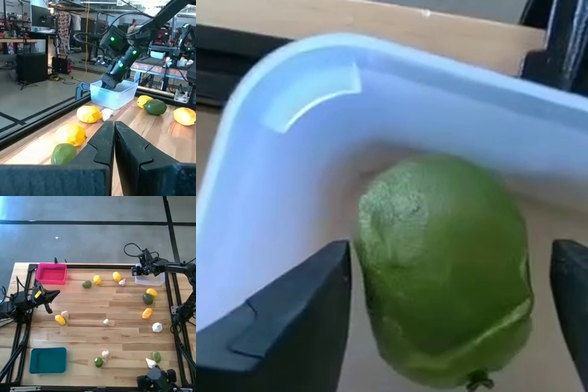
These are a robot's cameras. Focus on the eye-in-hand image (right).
Is point (276, 43) or point (517, 346) the nearer one? point (517, 346)
What's the z-distance of point (560, 185) from the camera in inches? approximately 4.8 inches
So how far is point (468, 282) from point (517, 346) in inches? approximately 0.8 inches
What's the camera's distance to point (223, 39) in inches? approximately 5.3 inches
Which of the two, point (540, 339) or point (517, 290), is further from the camera? point (540, 339)
What's the camera depth reading for point (468, 282) in inches? approximately 3.9 inches
What is the distance between point (560, 185) and point (223, 39), measured point to point in inches? approximately 4.0 inches
